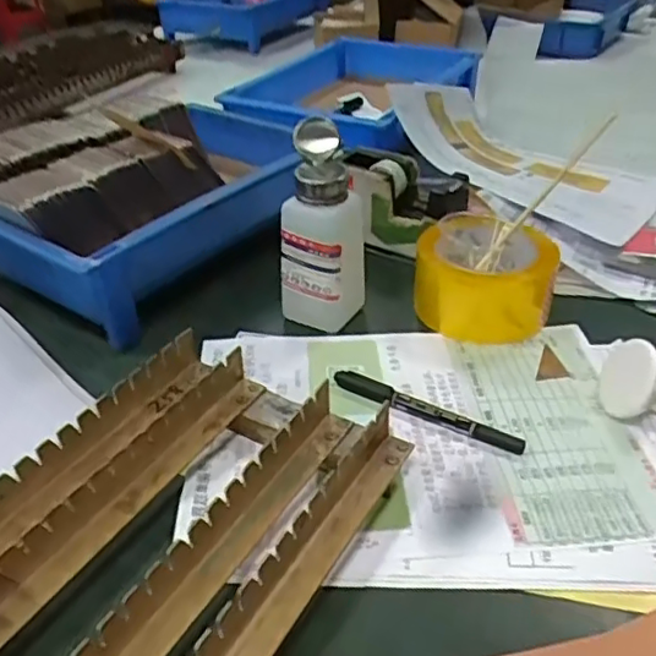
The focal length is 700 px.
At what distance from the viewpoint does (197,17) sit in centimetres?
117.0

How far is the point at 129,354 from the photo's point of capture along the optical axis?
526mm

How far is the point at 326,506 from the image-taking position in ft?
1.194

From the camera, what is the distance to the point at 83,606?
14.21 inches

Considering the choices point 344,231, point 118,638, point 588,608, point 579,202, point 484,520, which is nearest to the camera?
point 118,638

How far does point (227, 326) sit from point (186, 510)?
19.4 centimetres

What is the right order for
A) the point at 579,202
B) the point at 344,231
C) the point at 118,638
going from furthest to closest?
the point at 579,202
the point at 344,231
the point at 118,638

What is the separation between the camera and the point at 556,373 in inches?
19.87

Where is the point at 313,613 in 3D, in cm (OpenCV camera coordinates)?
(-0.7, 14.7, 36.2)

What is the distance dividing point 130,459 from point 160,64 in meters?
0.841

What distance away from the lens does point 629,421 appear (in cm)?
45.9

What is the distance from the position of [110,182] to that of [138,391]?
0.184 metres

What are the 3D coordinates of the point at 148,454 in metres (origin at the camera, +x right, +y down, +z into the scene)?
(-0.104, 0.073, 0.405)

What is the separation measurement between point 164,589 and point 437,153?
1.679 feet

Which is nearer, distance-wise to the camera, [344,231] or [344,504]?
[344,504]

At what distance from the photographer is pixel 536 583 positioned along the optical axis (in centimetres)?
36.8

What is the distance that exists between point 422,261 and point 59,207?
10.73 inches

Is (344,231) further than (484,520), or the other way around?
(344,231)

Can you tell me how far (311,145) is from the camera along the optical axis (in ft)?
1.633

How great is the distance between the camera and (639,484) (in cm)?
41.9

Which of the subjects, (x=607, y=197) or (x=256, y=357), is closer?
(x=256, y=357)

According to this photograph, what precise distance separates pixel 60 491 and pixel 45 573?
0.212ft

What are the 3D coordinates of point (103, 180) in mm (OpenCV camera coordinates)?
(-171, -112, 533)
